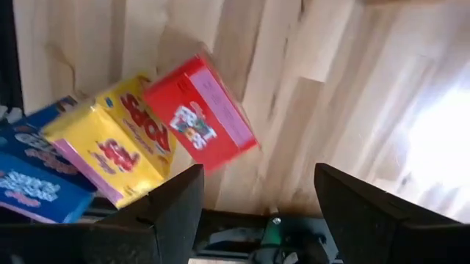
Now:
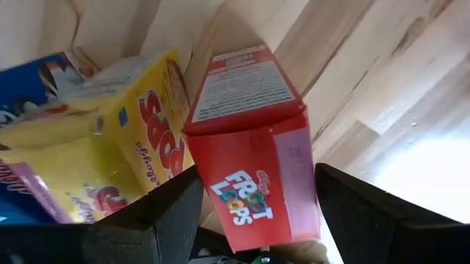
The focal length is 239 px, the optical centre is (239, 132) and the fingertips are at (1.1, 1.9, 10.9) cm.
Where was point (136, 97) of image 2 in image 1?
[118, 94]
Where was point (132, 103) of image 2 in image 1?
[115, 97]
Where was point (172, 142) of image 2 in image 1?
[154, 126]
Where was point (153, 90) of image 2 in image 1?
[130, 93]
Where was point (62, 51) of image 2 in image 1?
[68, 95]
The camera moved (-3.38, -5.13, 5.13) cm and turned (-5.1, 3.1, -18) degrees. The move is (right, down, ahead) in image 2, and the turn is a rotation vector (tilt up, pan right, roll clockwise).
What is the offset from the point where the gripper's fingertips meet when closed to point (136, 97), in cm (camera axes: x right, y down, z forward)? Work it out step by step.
In image 1: (118, 94)
Lens distortion: small
Corrected for the turn = (118, 94) rotated by (5.1, -3.1, 18) degrees = (120, 31)
Parallax in y = 31 - 97 = -66 px
Pixels from centre = 31 - 132 = -101 px
Depth = (focal length × move down - pixels from centre × move ahead) / parallax = (239 × (-5.13) - (-101) × 5.13) / (-66) = (-1226.07 - (-518.13)) / (-66) = -707.94 / (-66) = 10.7 cm
Right of the camera = (x - centre x) × depth / focal length = (136 - 239) × 10.7 / 239 = -4.6 cm
Down from the camera = (y - centre y) × depth / focal length = (97 - 132) × 10.7 / 239 = -1.6 cm
From the fingertips = (right, down, depth) - fingertips = (-4.6, -1.6, 10.7) - (1.1, 1.9, 10.9) = (-5.7, -3.5, -0.2) cm
Is that point where the fingertips would close? no
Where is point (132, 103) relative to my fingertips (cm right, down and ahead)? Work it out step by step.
In image 1: (115, 97)
Lens distortion: small
Corrected for the turn = (115, 97) rotated by (5.1, -3.1, 18) degrees = (116, 33)
Parallax in y = 33 - 103 = -70 px
Pixels from centre = 33 - 132 = -99 px
Depth = (focal length × move down - pixels from centre × move ahead) / parallax = (239 × (-5.13) - (-99) × 5.13) / (-70) = (-1226.07 - (-507.87)) / (-70) = -718.2 / (-70) = 10.3 cm
Right of the camera = (x - centre x) × depth / focal length = (132 - 239) × 10.3 / 239 = -4.6 cm
Down from the camera = (y - centre y) × depth / focal length = (103 - 132) × 10.3 / 239 = -1.2 cm
From the fingertips = (right, down, depth) - fingertips = (-4.6, -1.2, 10.3) - (1.1, 1.9, 10.9) = (-5.7, -3.1, -0.6) cm
Is that point where the fingertips would close? no
